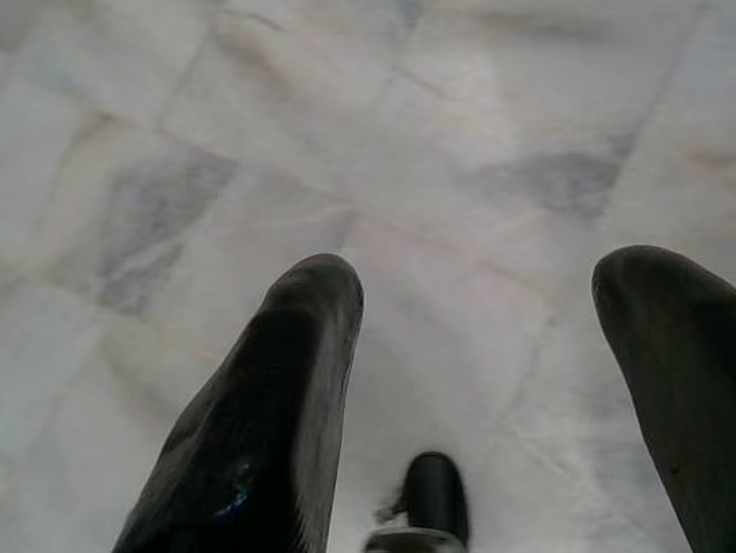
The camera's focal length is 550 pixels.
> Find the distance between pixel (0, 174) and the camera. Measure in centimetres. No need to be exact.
84 cm
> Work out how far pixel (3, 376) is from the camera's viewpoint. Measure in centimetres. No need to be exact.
78 cm
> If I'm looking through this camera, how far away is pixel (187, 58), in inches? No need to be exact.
32 in
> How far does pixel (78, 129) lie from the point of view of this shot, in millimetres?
831 mm
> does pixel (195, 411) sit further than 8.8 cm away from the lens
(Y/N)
N
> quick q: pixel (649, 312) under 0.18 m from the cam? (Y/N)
Y
